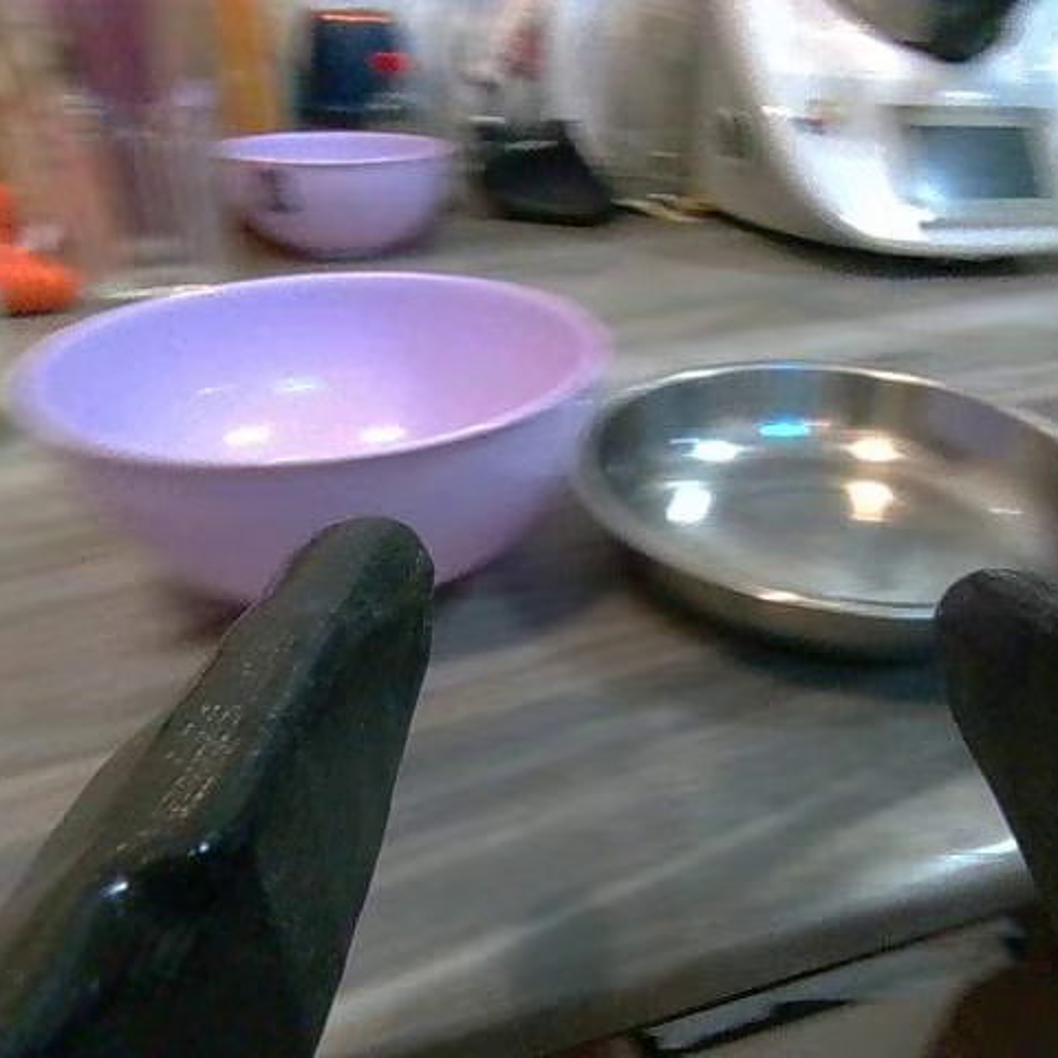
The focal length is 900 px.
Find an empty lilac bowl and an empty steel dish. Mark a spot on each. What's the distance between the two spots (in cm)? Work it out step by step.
Empty lilac bowl: at (300, 422), depth: about 27.3 cm
Empty steel dish: at (849, 497), depth: about 28.8 cm
Gap across the image: about 17.2 cm
Depth gap = 28.8 - 27.3 = 1.5 cm
Distance = sqrt(gap across the image^2 + depth gap^2) = sqrt(17.2^2 + 1.5^2) = 17.3 cm
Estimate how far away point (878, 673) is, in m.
0.218
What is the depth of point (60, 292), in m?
0.440
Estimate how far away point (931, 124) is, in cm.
55.8
